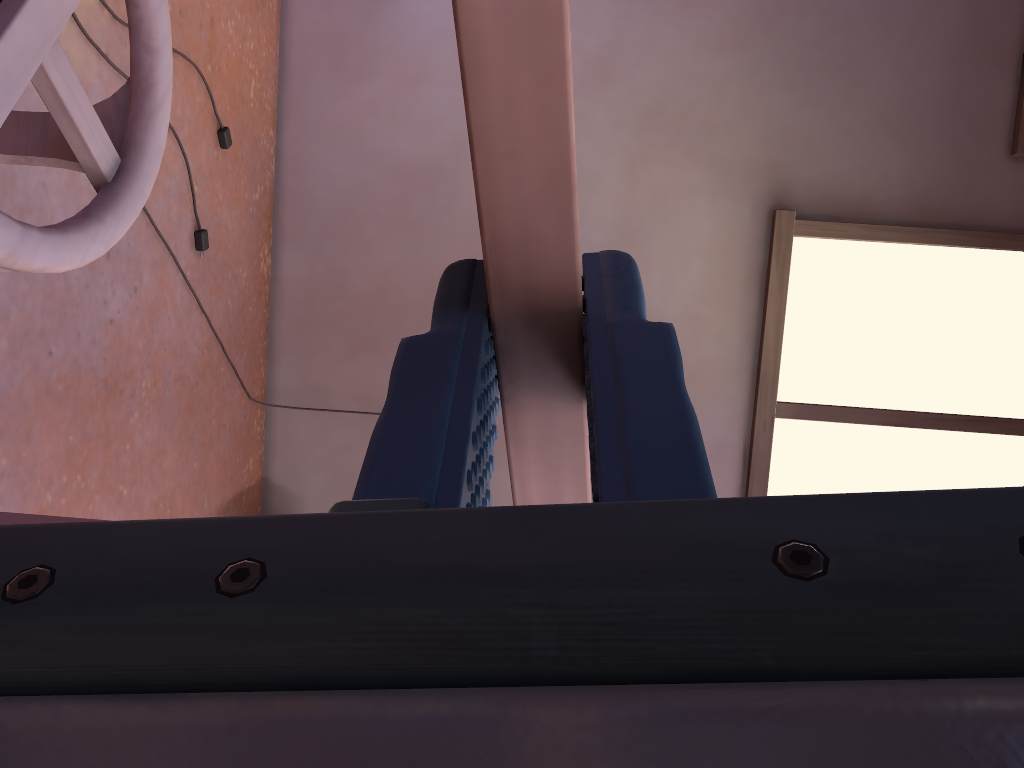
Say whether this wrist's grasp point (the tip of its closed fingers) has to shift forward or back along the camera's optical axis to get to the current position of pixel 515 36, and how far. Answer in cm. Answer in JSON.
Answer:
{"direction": "back", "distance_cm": 5.2}

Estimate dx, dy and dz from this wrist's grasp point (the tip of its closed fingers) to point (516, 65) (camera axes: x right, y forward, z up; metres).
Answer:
(-0.005, -0.049, 0.028)

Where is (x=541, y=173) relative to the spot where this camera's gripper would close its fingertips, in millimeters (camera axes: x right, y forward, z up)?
(-1, -40, 15)

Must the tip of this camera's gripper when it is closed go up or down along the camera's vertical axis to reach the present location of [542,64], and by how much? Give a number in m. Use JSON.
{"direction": "up", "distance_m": 0.028}

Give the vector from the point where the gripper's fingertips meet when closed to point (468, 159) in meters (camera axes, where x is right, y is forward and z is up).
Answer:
(-0.139, 2.276, 0.667)

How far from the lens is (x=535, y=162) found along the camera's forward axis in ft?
0.399

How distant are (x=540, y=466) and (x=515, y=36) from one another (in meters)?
0.079

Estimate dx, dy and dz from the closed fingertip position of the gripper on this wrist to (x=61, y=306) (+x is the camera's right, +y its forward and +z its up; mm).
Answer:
(-816, 1276, 122)

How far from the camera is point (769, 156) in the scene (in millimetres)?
2398

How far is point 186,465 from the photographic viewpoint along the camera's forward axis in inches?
78.69

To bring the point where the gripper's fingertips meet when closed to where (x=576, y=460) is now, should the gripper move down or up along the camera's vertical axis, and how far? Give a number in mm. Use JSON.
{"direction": "down", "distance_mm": 32}

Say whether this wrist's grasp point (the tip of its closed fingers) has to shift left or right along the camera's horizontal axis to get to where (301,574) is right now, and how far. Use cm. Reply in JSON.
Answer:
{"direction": "left", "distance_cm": 2.5}

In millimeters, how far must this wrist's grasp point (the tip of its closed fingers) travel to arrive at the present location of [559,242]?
34

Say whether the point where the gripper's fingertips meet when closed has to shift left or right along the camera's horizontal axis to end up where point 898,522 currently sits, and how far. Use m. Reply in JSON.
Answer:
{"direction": "right", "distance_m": 0.029}

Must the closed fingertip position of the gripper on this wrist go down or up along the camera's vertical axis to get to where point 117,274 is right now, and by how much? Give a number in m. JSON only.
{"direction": "up", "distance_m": 0.204}

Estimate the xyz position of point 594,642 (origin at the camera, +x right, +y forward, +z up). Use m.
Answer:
(0.007, 0.065, -0.021)

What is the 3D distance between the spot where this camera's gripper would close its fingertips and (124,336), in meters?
1.705

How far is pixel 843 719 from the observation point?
56 millimetres
